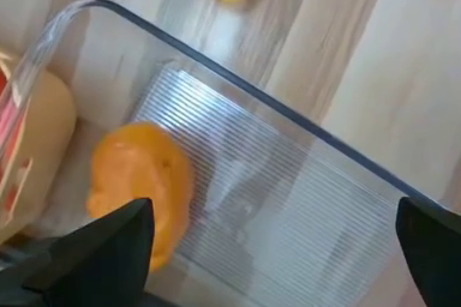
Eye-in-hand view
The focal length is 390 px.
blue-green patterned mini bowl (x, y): not in this picture
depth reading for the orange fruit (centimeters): 22
